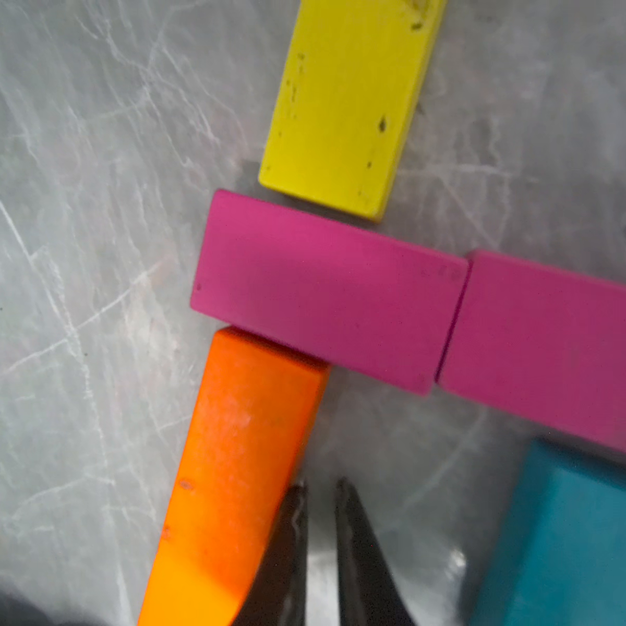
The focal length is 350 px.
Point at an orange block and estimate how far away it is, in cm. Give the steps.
Location: (239, 476)
Edge pixels: (176, 474), (280, 503)
Size in pixels = sqrt((280 - 176)^2 + (503 - 474)^2) = 108 px
Physical size ≈ 2.8 cm
Distance from the camera = focal length * physical size / size in pixels = 350 * 2.8 / 108 = 9.1 cm
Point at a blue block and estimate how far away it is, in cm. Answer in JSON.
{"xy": [591, 541], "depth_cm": 7.0}
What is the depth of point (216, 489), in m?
0.089
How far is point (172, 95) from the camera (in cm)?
9.8
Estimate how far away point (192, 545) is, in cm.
9.2
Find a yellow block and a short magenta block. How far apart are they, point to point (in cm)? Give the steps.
Yellow block: at (349, 103), depth ≈ 7.4 cm
Short magenta block: at (325, 293), depth ≈ 7.7 cm
Difference across the image ≈ 3.7 cm
Depth difference = 7.7 - 7.4 = 0.3 cm
Distance = sqrt(difference across the image^2 + depth difference^2) = sqrt(3.7^2 + 0.3^2) = 3.7 cm
